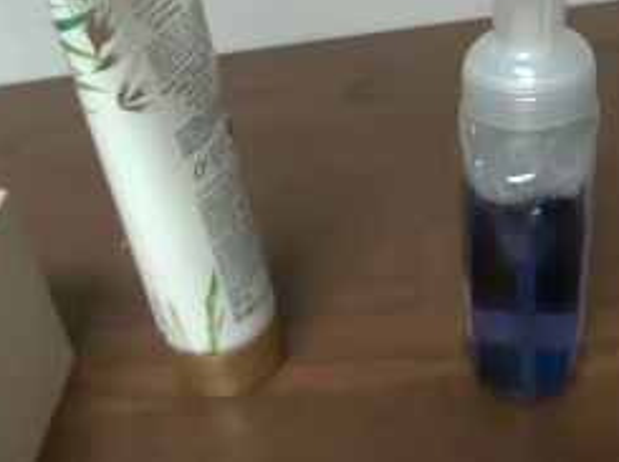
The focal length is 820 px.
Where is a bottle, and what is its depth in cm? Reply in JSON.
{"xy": [531, 112], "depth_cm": 25.2}
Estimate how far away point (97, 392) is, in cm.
35.0
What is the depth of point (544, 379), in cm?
30.0
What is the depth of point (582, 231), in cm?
27.0
